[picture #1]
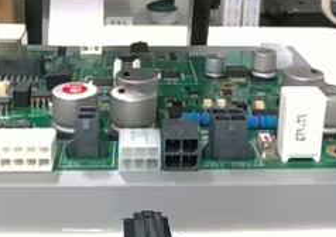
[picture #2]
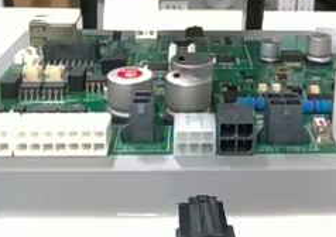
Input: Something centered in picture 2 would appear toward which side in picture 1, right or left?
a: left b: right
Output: a: left
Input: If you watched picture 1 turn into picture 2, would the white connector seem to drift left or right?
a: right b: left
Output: a: right
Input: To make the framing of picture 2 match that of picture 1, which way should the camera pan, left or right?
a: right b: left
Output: a: right
